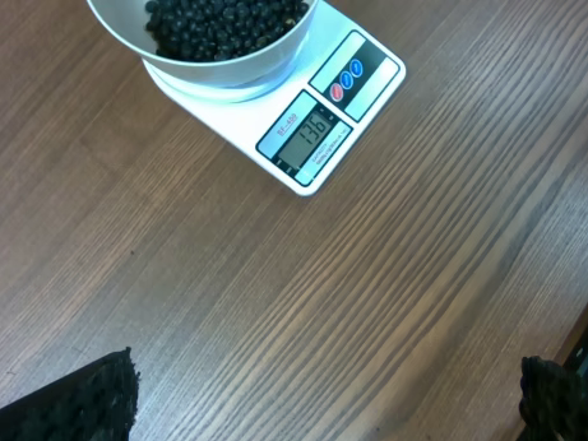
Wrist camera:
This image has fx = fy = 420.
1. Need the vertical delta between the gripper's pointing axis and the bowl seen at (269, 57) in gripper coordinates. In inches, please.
up 2.1 inches
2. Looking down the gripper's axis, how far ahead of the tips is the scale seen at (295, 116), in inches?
11.0 inches
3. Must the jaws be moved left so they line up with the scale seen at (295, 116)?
yep
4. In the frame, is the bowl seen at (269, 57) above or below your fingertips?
above
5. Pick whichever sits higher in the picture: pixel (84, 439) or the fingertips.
the fingertips
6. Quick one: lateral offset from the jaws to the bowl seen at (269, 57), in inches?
left 1.9 inches
